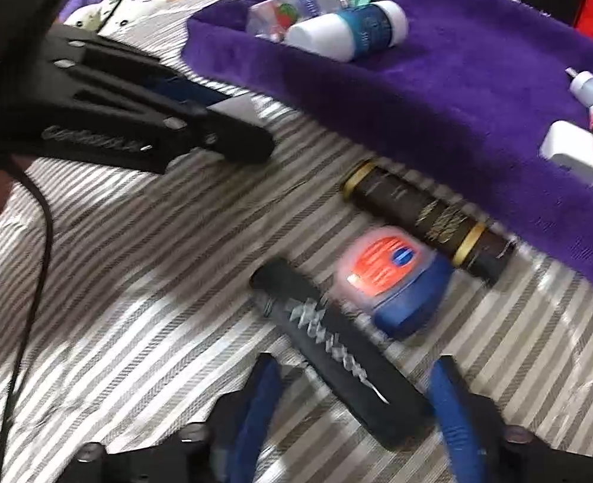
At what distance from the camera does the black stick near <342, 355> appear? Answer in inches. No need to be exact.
approx. 4 inches
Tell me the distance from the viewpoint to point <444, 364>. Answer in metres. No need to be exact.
approx. 0.10 metres
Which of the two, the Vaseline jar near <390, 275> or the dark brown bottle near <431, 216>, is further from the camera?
the dark brown bottle
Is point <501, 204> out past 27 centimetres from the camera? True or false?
false
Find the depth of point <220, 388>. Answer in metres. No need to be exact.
approx. 0.12 metres
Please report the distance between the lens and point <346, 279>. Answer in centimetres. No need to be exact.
approx. 12 centimetres
